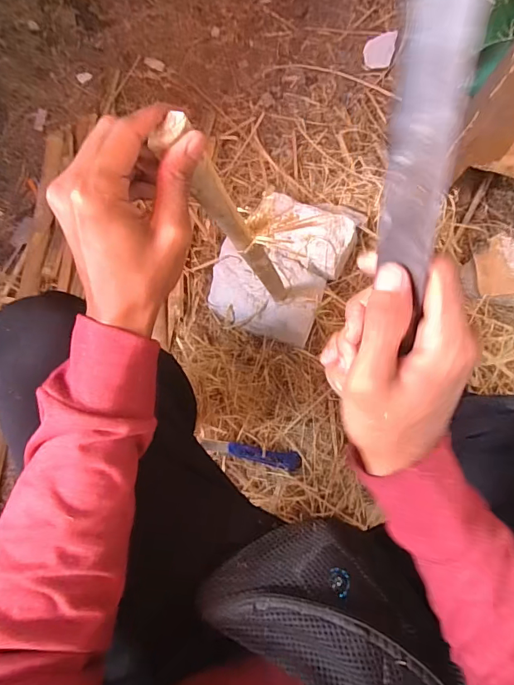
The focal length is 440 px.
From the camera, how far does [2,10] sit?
1.024m

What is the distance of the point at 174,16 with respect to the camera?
105.4cm

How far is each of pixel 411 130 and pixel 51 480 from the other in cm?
27.6

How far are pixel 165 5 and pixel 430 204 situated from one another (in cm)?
118.3

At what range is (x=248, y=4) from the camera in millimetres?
1062

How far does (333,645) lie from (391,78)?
110.9cm

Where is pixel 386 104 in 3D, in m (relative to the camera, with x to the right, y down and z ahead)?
(0.293, -0.537, 0.992)

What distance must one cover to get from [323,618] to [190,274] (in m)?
0.628

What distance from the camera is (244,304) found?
759mm

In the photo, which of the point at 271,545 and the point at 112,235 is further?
the point at 271,545

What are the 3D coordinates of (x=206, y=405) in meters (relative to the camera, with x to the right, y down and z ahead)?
(-0.085, 0.106, 0.733)

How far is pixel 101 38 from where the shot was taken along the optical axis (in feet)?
3.400

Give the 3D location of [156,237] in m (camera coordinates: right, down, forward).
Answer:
(-0.058, -0.060, 0.252)

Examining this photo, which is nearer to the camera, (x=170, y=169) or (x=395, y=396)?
(x=395, y=396)

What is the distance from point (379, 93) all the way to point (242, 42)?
344 mm

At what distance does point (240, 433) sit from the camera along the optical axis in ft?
2.444

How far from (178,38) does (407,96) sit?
1.081 meters

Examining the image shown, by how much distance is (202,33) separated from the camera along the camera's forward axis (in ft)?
3.406

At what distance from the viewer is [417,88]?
0.178m

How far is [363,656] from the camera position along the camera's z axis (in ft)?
0.955

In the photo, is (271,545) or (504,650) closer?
(504,650)

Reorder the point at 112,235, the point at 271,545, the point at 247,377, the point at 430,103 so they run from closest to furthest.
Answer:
the point at 430,103 → the point at 112,235 → the point at 271,545 → the point at 247,377

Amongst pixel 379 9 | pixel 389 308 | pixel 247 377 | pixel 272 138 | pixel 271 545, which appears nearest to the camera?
pixel 389 308
